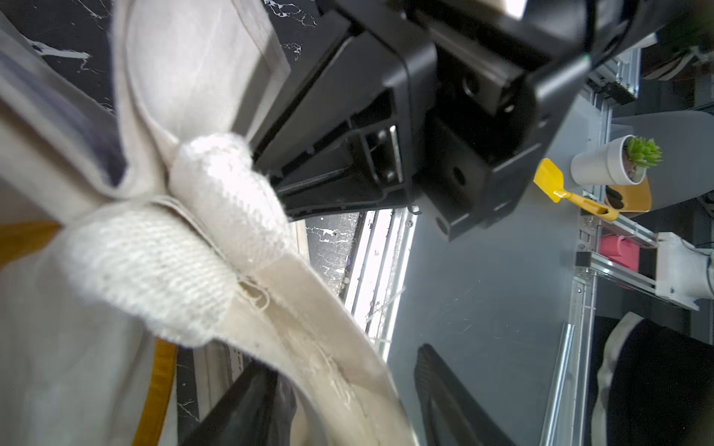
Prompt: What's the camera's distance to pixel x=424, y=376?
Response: The camera is 8.8 centimetres from pixel x=424, y=376.

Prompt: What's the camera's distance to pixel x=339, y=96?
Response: The camera is 7.6 centimetres from pixel x=339, y=96.

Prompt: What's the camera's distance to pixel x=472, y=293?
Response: The camera is 44.9 centimetres from pixel x=472, y=293.

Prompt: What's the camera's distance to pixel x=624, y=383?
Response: The camera is 53.7 centimetres from pixel x=624, y=383.

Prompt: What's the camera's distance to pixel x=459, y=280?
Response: The camera is 44.1 centimetres from pixel x=459, y=280.

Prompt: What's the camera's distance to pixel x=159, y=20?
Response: The camera is 6.0 centimetres from pixel x=159, y=20.

